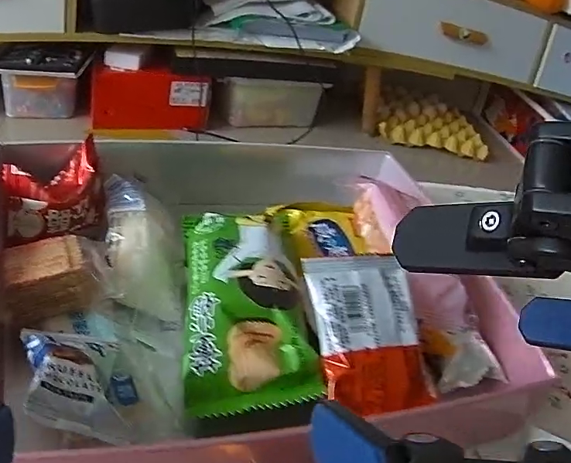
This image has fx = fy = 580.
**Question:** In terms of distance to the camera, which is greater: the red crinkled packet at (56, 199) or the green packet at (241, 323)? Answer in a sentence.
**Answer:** In terms of distance to the camera, between the red crinkled packet at (56, 199) and the green packet at (241, 323) the larger belongs to the red crinkled packet.

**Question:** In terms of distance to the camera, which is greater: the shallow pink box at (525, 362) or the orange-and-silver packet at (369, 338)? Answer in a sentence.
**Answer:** In terms of distance to the camera, between the shallow pink box at (525, 362) and the orange-and-silver packet at (369, 338) the larger belongs to the shallow pink box.

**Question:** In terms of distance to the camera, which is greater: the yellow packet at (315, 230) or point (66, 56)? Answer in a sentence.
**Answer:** In terms of distance to the camera, between the yellow packet at (315, 230) and point (66, 56) the larger belongs to point (66, 56).

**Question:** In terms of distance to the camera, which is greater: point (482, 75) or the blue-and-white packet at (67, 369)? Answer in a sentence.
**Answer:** In terms of distance to the camera, between point (482, 75) and the blue-and-white packet at (67, 369) the larger belongs to point (482, 75).

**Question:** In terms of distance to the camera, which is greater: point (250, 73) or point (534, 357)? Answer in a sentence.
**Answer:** In terms of distance to the camera, between point (250, 73) and point (534, 357) the larger belongs to point (250, 73).

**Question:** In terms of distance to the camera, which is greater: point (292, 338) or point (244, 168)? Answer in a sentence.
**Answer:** In terms of distance to the camera, between point (292, 338) and point (244, 168) the larger belongs to point (244, 168).

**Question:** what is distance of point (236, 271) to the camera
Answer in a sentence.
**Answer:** From the viewpoint of this photo, point (236, 271) is 24.8 cm away.

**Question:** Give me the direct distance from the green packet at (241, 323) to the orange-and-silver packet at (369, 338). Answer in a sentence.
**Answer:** In the real scene, the green packet at (241, 323) and the orange-and-silver packet at (369, 338) are separated by 5.3 cm, point to point.

